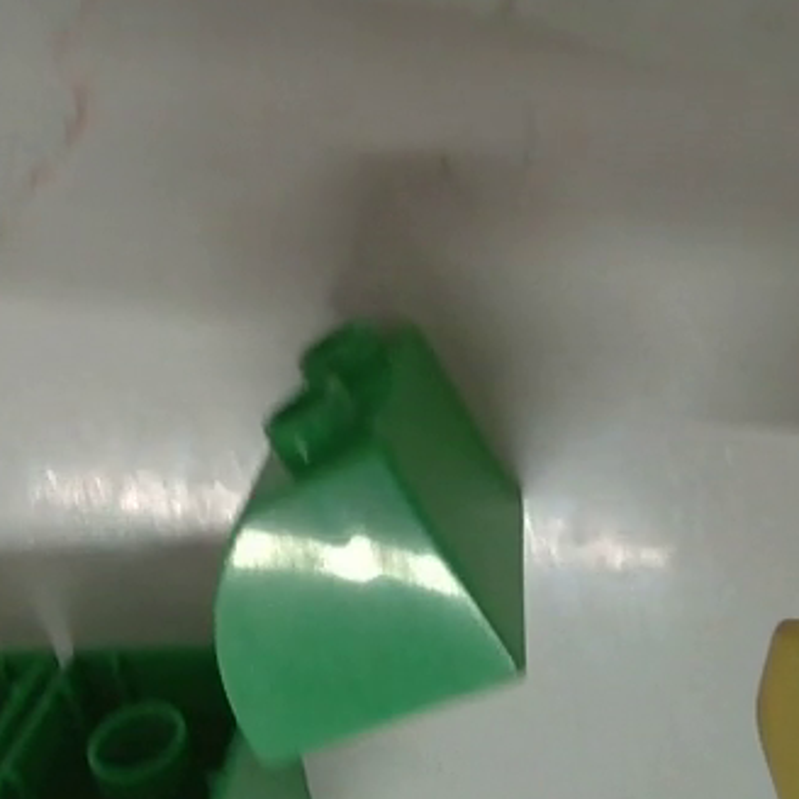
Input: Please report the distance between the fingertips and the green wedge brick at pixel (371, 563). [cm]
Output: 1.1 cm.
